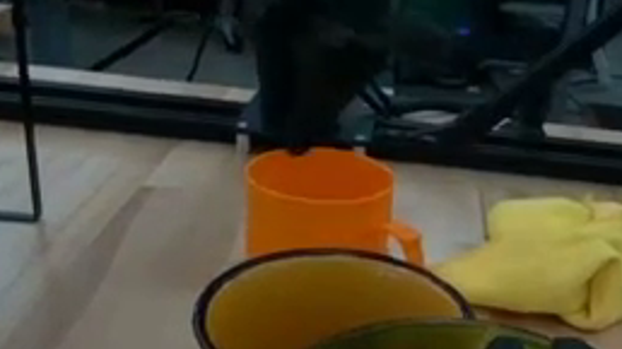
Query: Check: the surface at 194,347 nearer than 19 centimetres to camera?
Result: no
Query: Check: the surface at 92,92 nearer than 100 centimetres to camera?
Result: yes
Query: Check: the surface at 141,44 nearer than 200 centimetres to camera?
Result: no
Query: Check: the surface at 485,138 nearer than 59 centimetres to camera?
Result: no
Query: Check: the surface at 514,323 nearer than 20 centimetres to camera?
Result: no
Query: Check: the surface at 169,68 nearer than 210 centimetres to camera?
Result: no
